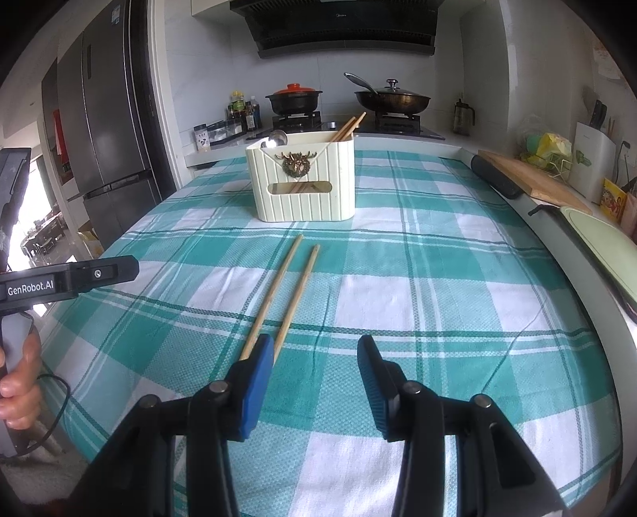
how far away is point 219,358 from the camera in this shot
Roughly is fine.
~20 cm

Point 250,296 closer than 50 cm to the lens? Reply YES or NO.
YES

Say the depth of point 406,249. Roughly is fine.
~30 cm

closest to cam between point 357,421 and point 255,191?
point 357,421

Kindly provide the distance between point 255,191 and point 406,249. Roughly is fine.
~24 cm

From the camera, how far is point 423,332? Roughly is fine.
~21 cm

